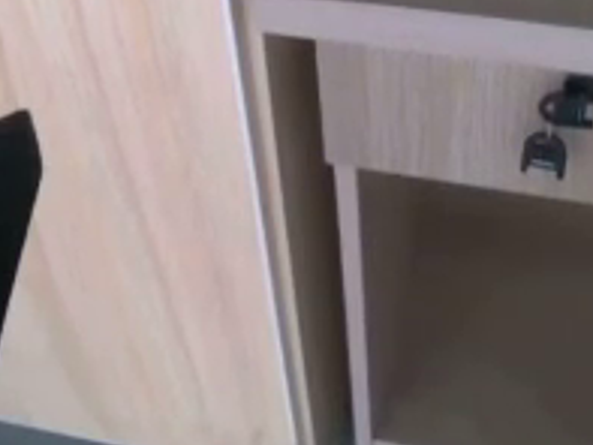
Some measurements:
Which lies at the greater depth: the point at x=344, y=187 or the point at x=585, y=160?
the point at x=344, y=187
What's the distance to the point at x=450, y=58 from the camera position, in cm? Roughly is fine.
approx. 51 cm
If you measured straight from the point at x=567, y=302 to the point at x=227, y=193 with a ruler, what would you get, in cm? Roughly is fine.
approx. 51 cm
In this picture, how far from the camera is the point at x=227, y=193, in cm? Roughly is fine.
approx. 63 cm
Let me know the depth of the point at x=498, y=344. In cm, please. Roughly is fine.
approx. 99 cm
How much distance separates the camera from the point at x=567, y=302, in cm? Roughly is fine.
approx. 101 cm
What's the camera depth reading for the point at x=305, y=257, in cm? Roughly is fine.
approx. 71 cm
Straight-line distance, the point at x=498, y=344 to the point at x=585, y=160, in cm? Roughly is fine.
approx. 47 cm
